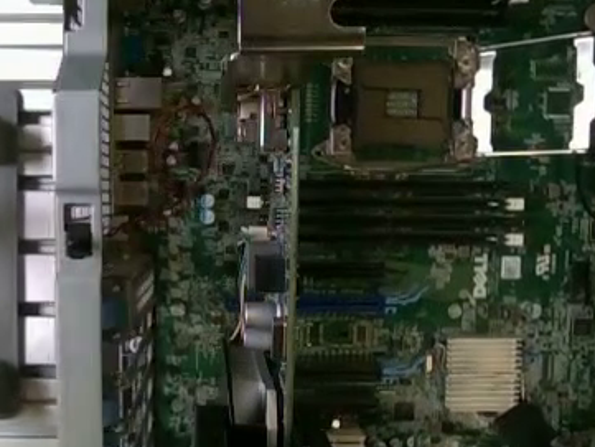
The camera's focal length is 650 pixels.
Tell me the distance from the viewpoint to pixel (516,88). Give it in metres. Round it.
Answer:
Roughly 0.40 metres
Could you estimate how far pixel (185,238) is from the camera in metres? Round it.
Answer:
Roughly 0.38 metres
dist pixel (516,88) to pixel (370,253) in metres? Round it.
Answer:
Roughly 0.13 metres
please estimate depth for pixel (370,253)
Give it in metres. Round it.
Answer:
Roughly 0.39 metres
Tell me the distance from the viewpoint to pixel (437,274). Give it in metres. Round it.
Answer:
Roughly 0.40 metres
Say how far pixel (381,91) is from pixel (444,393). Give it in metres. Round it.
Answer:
Roughly 0.18 metres
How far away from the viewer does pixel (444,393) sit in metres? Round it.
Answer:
Roughly 0.40 metres
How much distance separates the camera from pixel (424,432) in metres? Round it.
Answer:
Roughly 0.40 metres
